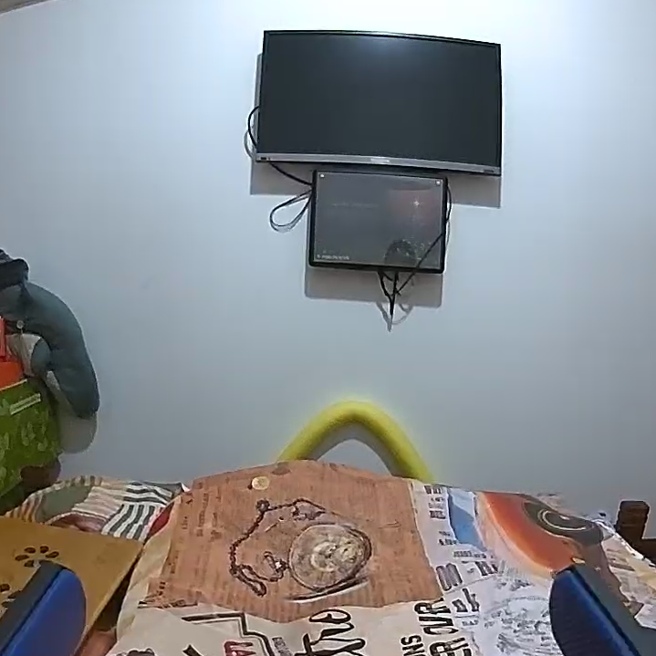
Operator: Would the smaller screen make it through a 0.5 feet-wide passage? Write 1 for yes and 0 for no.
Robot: 0
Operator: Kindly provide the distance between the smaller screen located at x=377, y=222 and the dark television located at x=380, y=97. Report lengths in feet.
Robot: About 1.3 feet apart.
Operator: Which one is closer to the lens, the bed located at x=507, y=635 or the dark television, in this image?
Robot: Should be the bed.
